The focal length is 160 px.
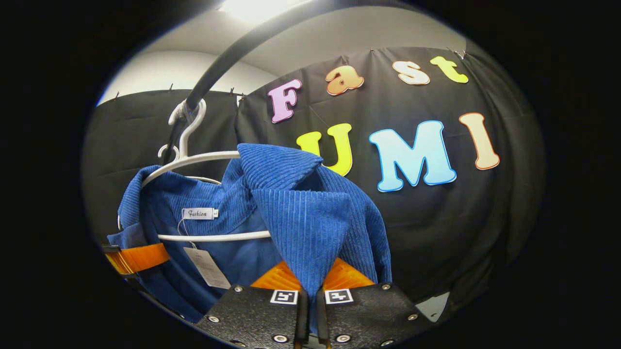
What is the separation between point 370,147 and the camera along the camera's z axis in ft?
2.314

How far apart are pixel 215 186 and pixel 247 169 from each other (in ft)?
0.329

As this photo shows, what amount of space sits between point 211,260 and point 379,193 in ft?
2.310

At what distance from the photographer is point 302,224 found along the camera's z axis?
105 mm

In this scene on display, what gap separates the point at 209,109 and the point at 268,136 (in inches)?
29.74

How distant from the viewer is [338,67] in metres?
0.744

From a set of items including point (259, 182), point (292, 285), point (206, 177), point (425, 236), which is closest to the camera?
point (292, 285)

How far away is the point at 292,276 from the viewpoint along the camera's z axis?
9.2cm

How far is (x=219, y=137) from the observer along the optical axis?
1188 mm

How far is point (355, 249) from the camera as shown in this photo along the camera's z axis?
0.428 feet

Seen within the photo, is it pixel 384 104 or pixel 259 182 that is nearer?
pixel 259 182

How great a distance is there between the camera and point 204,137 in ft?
3.508

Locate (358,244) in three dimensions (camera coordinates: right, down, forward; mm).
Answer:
(45, 72, 133)

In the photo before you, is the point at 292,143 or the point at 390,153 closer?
the point at 390,153

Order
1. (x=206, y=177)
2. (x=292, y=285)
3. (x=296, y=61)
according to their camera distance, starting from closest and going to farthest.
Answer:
(x=292, y=285) → (x=206, y=177) → (x=296, y=61)

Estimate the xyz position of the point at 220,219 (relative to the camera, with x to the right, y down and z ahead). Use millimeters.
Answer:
(-109, 56, 157)

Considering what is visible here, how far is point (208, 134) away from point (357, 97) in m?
1.224

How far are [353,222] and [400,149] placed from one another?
0.632m

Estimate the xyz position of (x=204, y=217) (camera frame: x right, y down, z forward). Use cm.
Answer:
(-13.2, 5.5, 15.5)

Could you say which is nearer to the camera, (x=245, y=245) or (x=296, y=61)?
(x=245, y=245)

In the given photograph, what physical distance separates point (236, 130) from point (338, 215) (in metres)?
1.480

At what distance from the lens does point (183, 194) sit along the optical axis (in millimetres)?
162

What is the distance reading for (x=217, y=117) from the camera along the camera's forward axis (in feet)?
3.899
